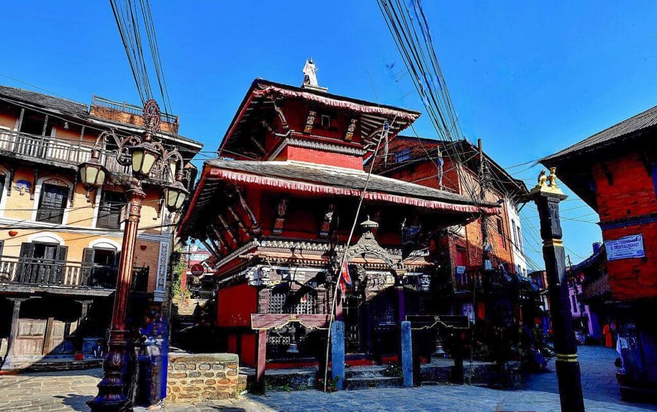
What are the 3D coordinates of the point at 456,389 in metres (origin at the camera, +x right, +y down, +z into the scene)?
(3.29, 4.72, 10.15)

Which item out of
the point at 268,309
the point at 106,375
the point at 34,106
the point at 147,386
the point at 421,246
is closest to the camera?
the point at 106,375

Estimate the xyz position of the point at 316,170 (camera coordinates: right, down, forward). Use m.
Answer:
(-0.37, -1.10, 12.17)

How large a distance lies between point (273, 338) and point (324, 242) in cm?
300

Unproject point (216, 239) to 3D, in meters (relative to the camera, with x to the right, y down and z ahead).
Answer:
(-4.20, 1.26, 14.84)

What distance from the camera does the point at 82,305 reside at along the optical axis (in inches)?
803

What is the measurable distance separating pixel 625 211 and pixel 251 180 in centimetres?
1071

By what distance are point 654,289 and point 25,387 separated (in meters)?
18.2

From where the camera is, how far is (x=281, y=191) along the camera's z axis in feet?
34.2

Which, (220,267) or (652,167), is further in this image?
(220,267)

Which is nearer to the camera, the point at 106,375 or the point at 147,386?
the point at 106,375

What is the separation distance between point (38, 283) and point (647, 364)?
2405 centimetres

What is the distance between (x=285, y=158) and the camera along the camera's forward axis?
1316 centimetres

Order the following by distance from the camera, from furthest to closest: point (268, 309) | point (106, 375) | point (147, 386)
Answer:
point (268, 309), point (147, 386), point (106, 375)

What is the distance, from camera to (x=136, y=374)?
718 centimetres

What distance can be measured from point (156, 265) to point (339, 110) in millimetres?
15527

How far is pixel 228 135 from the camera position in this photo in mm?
14797

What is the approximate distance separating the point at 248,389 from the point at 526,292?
530 inches

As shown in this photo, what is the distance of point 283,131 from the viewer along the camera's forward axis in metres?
13.2

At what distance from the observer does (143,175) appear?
6559mm

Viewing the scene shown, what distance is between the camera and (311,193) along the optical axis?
33.8 feet

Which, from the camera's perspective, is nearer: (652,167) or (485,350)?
(652,167)

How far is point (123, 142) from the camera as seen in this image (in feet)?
22.1
